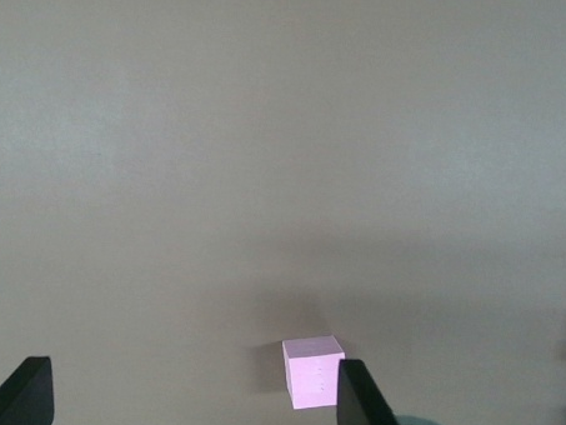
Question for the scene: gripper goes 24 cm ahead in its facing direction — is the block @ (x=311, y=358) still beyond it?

yes

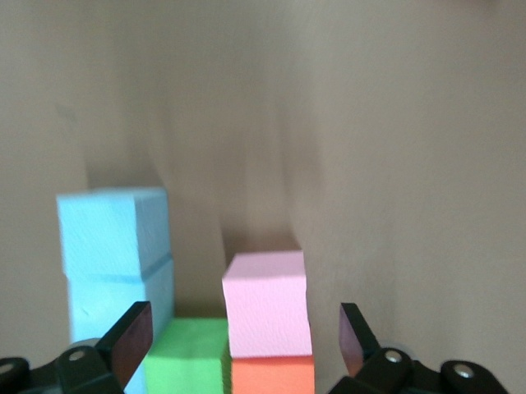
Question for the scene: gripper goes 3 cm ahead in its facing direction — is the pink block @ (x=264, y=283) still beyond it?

yes

